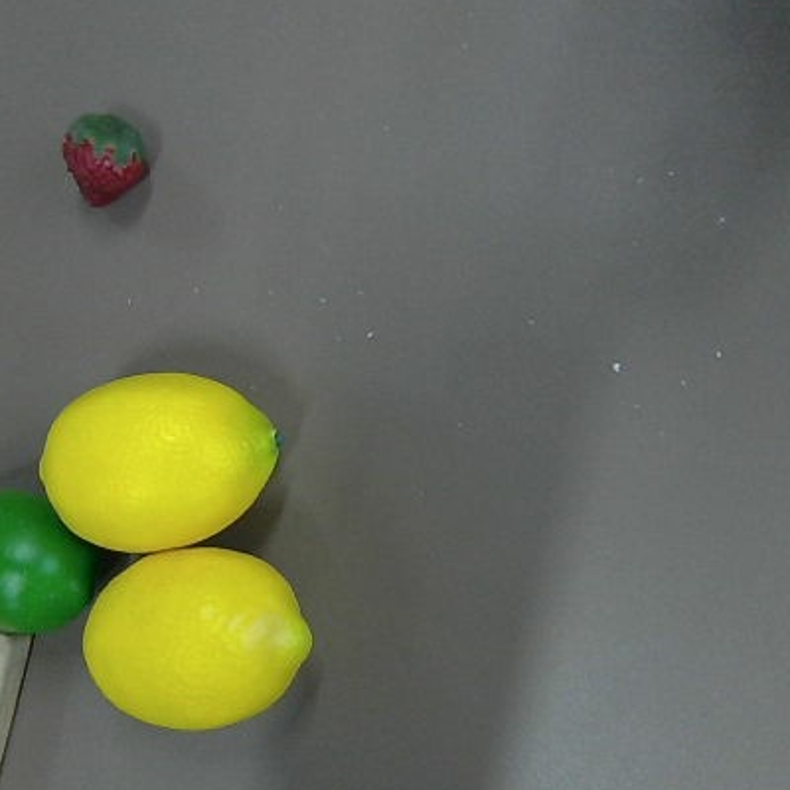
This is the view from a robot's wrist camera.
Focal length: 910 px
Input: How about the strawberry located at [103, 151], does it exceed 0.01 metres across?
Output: yep
